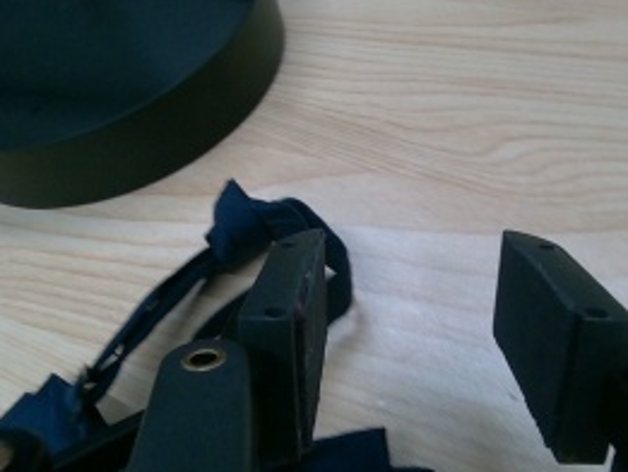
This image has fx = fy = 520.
What's the distance to pixel (297,27) from the camera position?
Answer: 22.9 centimetres.
What's the distance to pixel (614,242) from the camera position?
Answer: 14.3 centimetres.
What's the distance to pixel (172,299) from the camera position?
Answer: 16.3 centimetres.
What's the distance to pixel (32,179) from the camera position?
Answer: 18.2 centimetres.
What's the distance to pixel (6,381) from the camera position?
Answer: 16.0 centimetres.
What's the distance to pixel (559,232) from the camera position?
Answer: 14.8 centimetres.
